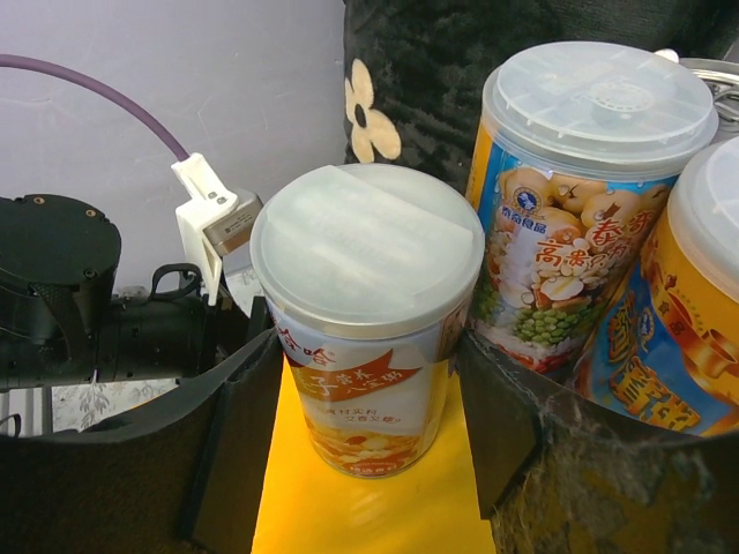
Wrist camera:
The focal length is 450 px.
Question: How far is pixel (240, 486) from me, looking through this camera? A rough figure will do.
Answer: 0.10 meters.

Question: From the viewpoint of this shot, is pixel (525, 96) under 0.3 meters away? Reply YES or NO.
Answer: YES.

Question: Find the depth of pixel (230, 390). A rough figure will do.
Answer: 0.10 meters.

Question: What is the Euclidean distance between pixel (240, 486) and pixel (532, 263)? A rough figure will do.
Answer: 0.11 meters.

Question: Depth to pixel (532, 263), please. A rough figure will do.
Answer: 0.15 meters.

